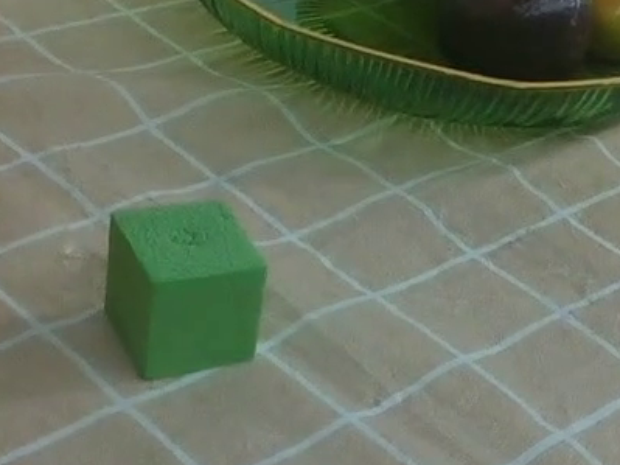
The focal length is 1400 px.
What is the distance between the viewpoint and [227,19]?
57.2 centimetres

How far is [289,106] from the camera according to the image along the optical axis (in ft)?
1.85

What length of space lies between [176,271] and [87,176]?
11.5 centimetres

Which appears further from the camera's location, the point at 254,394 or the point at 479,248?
the point at 479,248

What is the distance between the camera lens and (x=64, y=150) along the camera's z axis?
512 mm

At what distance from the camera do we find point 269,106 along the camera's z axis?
1.845 ft

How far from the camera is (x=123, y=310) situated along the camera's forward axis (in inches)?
16.40

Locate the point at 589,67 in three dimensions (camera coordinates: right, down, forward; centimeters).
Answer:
(11.6, -6.9, 58.3)

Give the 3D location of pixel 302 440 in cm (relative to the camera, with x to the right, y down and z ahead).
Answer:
(-0.2, 5.9, 39.5)

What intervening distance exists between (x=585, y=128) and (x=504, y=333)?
6.30 inches

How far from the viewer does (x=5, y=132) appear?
51.7 cm

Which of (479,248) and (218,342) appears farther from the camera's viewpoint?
(479,248)

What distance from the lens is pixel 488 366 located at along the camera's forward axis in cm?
43.9

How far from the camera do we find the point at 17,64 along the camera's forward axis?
56.2 centimetres

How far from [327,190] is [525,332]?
100 mm

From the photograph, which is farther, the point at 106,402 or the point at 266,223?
the point at 266,223

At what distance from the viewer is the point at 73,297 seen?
43.8 centimetres

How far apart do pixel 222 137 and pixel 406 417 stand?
6.59 inches

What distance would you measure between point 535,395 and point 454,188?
0.12m

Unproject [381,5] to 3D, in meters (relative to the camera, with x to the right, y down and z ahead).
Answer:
(0.032, -0.101, 0.631)

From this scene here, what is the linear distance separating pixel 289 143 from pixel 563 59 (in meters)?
0.11
